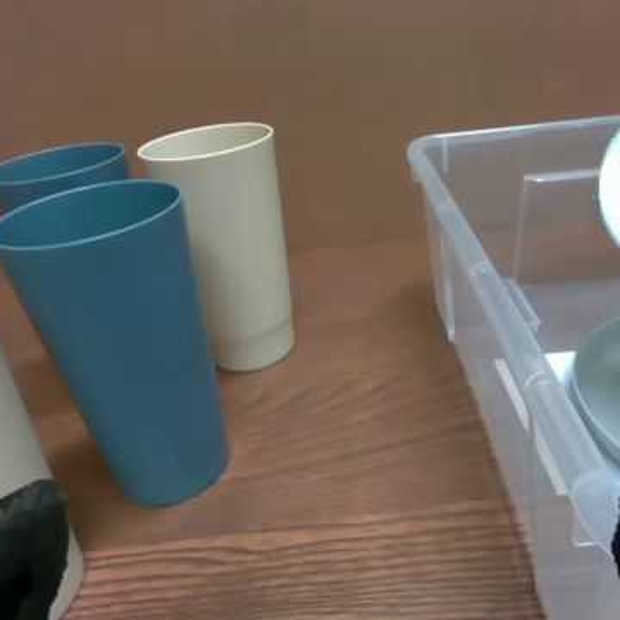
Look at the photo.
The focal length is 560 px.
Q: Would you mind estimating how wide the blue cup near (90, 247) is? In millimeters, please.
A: I'd estimate 74 millimeters.
